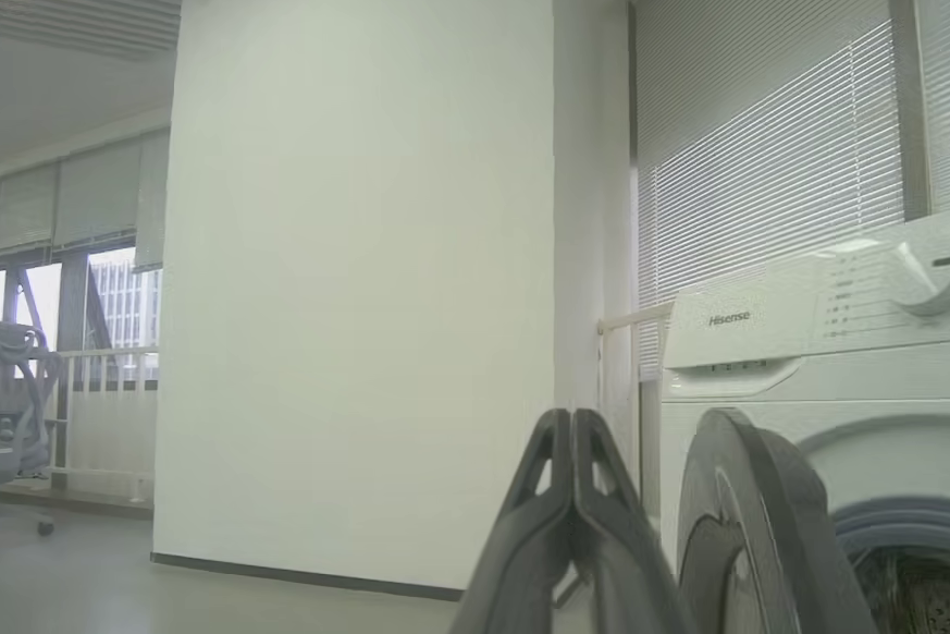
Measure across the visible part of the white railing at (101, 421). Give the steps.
Real size ≈ 87.5 cm
Endpoints: (98, 494), (105, 349)
Size in the image = √((105 − 98)² + (494 − 349)²) = 145 px
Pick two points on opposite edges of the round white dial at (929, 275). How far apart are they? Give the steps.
Real size ≈ 5.4 cm
Endpoints: (929, 239), (929, 316)
Size in the image = 316 − 239 = 77 px
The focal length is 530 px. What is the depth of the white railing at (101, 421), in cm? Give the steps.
Distance from the camera = focal length × real size ÷ size in the image = 530 × 87.5 ÷ 145 = 319.8 cm
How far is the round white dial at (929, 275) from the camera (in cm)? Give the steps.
Distance from the camera = focal length × real size ÷ size in the image = 530 × 5.4 ÷ 77 = 37.2 cm
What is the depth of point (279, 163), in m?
2.323
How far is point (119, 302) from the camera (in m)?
3.239
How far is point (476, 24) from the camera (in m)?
2.076
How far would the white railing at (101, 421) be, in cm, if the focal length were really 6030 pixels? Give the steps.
Distance from the camera = focal length × real size ÷ size in the image = 6030 × 87.5 ÷ 145 = 3638.8 cm
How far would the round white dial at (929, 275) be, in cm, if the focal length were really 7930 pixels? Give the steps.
Distance from the camera = focal length × real size ÷ size in the image = 7930 × 5.4 ÷ 77 = 556.1 cm
